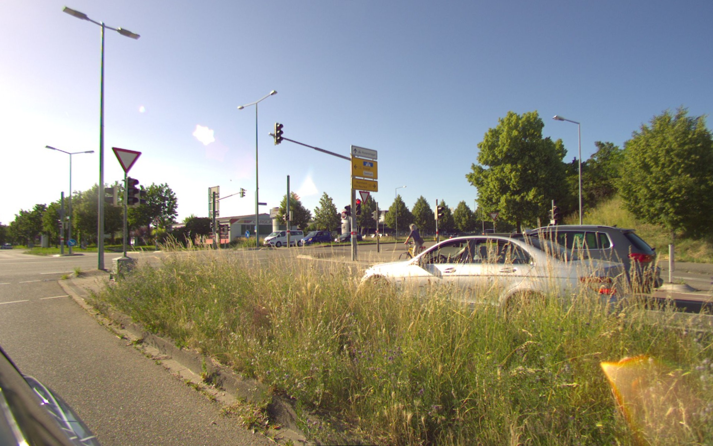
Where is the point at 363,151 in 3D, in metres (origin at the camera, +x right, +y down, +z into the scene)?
(0.68, -3.68, 19.87)

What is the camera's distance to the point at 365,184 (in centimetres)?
1986

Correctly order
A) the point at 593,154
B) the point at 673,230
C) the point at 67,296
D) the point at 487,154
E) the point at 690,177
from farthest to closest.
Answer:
the point at 593,154 > the point at 487,154 > the point at 673,230 > the point at 690,177 > the point at 67,296

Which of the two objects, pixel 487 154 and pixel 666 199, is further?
pixel 487 154

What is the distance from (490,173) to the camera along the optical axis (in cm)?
3554

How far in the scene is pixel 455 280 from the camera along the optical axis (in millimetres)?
5863

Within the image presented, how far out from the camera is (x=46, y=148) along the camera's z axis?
98.8ft

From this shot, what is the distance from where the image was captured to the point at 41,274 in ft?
45.0

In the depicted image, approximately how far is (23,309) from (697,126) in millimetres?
27875

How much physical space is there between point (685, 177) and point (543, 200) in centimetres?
1439

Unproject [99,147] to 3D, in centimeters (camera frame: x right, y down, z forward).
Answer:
(-889, -255, 1309)

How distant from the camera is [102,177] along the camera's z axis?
13.1 meters

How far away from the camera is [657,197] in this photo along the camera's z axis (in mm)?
18462

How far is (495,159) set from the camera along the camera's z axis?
3532cm

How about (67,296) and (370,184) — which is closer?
(67,296)

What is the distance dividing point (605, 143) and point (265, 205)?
4206 centimetres

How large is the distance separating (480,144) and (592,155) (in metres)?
20.0

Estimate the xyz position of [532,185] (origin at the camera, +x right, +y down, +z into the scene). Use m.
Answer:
(16.32, -3.18, 33.26)

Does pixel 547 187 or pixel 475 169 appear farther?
pixel 475 169

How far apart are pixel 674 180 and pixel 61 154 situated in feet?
138

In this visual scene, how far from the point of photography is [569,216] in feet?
114

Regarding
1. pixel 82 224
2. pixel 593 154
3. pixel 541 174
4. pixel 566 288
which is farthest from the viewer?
pixel 82 224

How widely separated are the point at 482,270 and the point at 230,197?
36.0 metres
